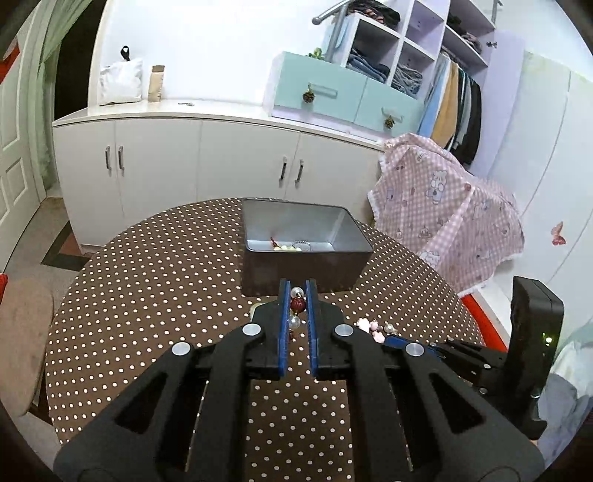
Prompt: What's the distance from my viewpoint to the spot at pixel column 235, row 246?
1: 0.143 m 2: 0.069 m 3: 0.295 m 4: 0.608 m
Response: 3: 0.295 m

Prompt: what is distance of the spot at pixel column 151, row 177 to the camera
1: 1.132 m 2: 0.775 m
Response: 2: 0.775 m

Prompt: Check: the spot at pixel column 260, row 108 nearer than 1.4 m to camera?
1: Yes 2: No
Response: 1: Yes

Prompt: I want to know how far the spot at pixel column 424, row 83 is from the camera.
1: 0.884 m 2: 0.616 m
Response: 1: 0.884 m

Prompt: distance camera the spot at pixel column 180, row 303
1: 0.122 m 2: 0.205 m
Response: 2: 0.205 m

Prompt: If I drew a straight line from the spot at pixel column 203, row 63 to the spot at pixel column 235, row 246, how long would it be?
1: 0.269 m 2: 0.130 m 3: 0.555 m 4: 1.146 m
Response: 4: 1.146 m

